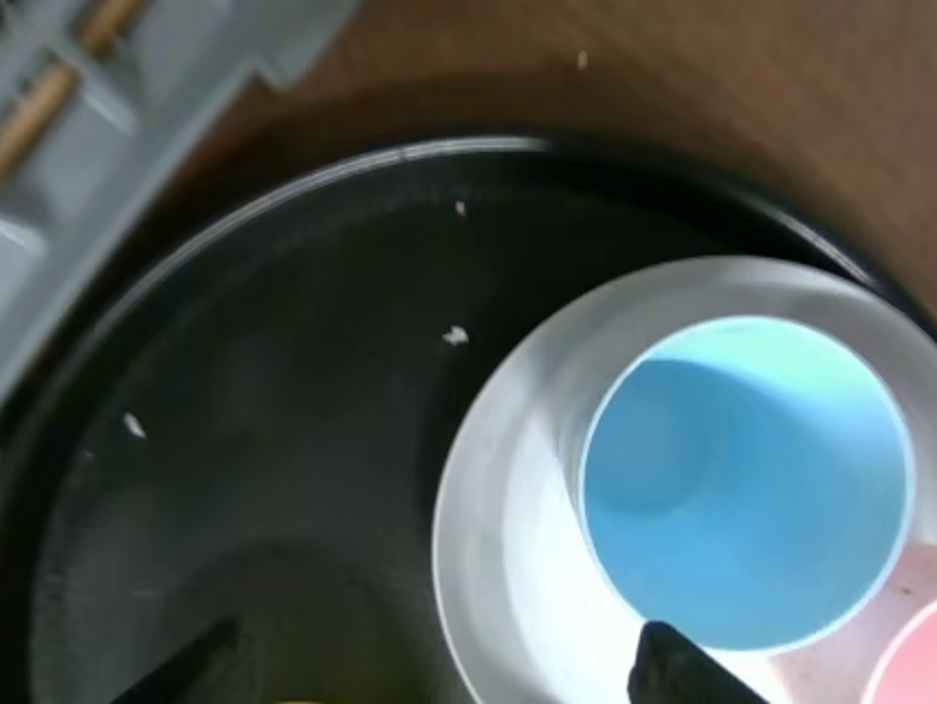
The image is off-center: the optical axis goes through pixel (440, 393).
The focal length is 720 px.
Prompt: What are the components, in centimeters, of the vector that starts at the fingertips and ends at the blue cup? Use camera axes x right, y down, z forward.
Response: [9.2, -3.3, 14.4]

